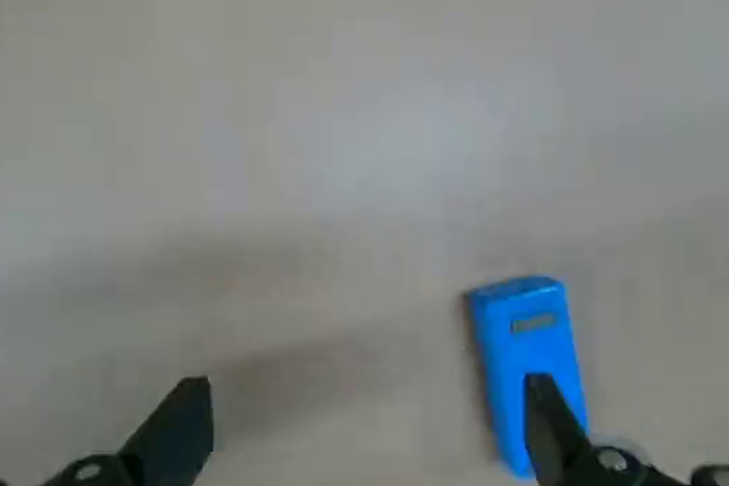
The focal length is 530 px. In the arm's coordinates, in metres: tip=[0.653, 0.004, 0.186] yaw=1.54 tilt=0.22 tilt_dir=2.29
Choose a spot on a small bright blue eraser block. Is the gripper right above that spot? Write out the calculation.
Small bright blue eraser block: pixel (519, 315)
Where the gripper would land: (343, 288)
Offset right in the picture ~ 0.102 m
Offset up in the picture ~ -0.015 m
Picture right, in the arm's axes = (cos(yaw), sin(yaw)) = (cos(1.54), sin(1.54)) = (0.031, 1.000)
Picture up, in the arm's axes = (-sin(yaw), cos(yaw)) = (-1.000, 0.031)
Move = offset right * picture right + offset up * picture up = 0.102 * (0.031, 1.000) + (-0.015) * (-1.000, 0.031) = (0.018, 0.102) m
Target = tip + move = (0.653, 0.004) + (0.018, 0.102) = (0.671, 0.106) m
Length of the move = sqrt(0.018**2 + 0.102**2) = 0.104 m
Lined up (within 0.02 m)? 0.104 >= 0.02, so no
